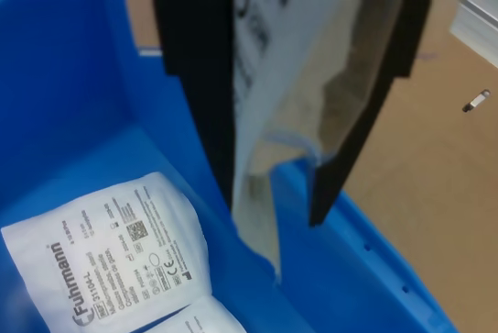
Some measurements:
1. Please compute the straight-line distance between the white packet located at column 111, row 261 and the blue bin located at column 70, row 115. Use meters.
A straight line from the white packet located at column 111, row 261 to the blue bin located at column 70, row 115 would be 0.091 meters long.
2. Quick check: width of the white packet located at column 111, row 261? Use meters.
Measured across, the white packet located at column 111, row 261 comes to 0.084 meters.
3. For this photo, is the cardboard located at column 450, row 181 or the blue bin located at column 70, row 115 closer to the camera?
Comparing the cardboard located at column 450, row 181 and the blue bin located at column 70, row 115, the smaller distance from the camera belongs to the blue bin.
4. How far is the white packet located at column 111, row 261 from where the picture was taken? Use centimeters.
Seen from the camera, the white packet located at column 111, row 261 lies at a depth of 26.7 centimeters.
